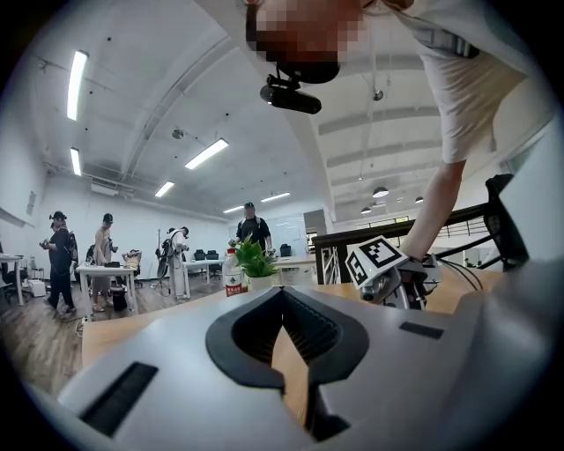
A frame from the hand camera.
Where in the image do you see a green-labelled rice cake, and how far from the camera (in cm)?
I don't see a green-labelled rice cake.
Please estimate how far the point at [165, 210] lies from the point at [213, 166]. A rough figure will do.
They're about 293 centimeters apart.
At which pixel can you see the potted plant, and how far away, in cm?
[256, 262], 55 centimeters
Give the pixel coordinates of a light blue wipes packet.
I can't spot any light blue wipes packet.
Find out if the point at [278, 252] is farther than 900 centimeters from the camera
no
